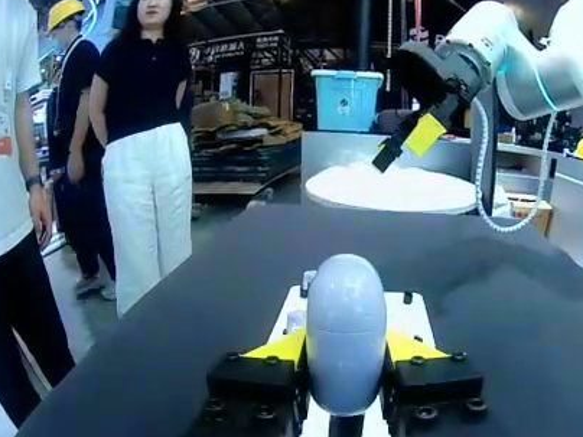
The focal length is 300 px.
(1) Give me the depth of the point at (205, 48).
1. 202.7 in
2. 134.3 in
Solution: 1
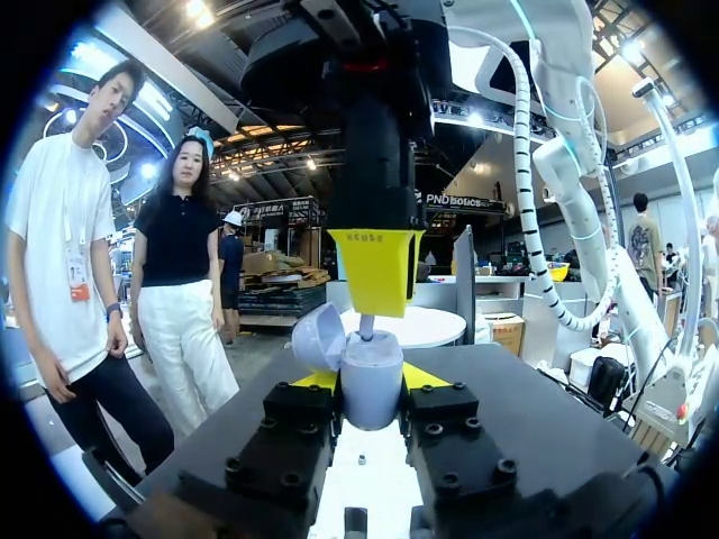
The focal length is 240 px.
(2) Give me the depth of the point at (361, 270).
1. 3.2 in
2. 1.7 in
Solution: 1
